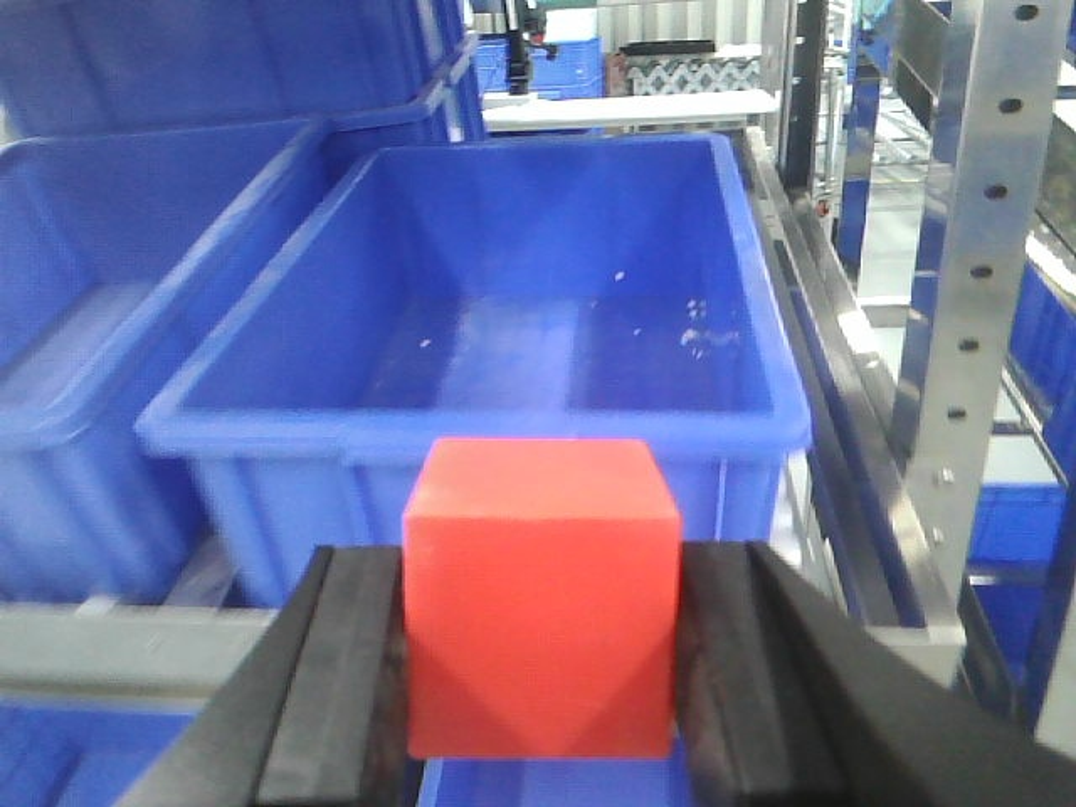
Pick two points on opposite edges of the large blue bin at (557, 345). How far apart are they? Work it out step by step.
Actual size ≈ 38.0 cm
Edges: (156, 399), (775, 316)
Size in pixels = √((775 - 156)² + (399 - 316)²) = 625 px
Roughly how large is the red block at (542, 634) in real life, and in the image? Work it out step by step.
Actual size ≈ 4.2 cm
Edges: (542, 441), (542, 755)
Size in pixels = 755 - 441 = 314 px
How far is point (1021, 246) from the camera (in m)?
0.492
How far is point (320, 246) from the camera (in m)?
0.682
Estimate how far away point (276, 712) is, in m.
0.080
